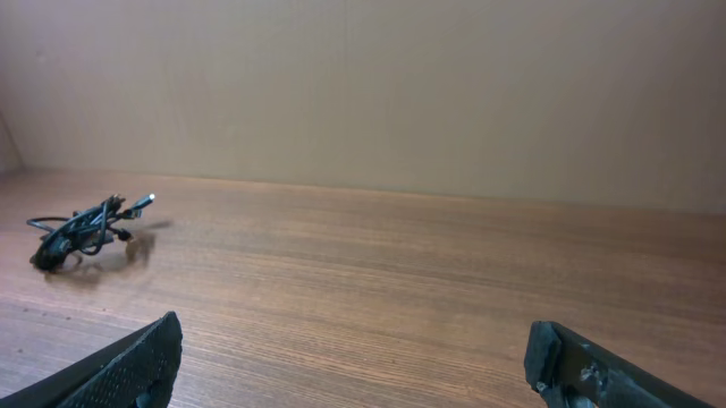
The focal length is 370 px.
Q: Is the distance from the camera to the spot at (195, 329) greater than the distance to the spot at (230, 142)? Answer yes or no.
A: No
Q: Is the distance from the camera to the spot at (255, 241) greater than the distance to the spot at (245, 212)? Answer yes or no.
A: No
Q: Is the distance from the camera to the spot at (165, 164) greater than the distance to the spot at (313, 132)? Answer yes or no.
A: Yes
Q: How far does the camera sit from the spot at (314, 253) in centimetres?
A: About 47.5 cm
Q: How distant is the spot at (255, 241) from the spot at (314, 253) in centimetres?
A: About 9.2 cm
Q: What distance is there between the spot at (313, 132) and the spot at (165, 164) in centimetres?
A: About 34.8 cm
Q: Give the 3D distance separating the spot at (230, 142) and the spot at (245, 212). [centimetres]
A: About 18.0 cm
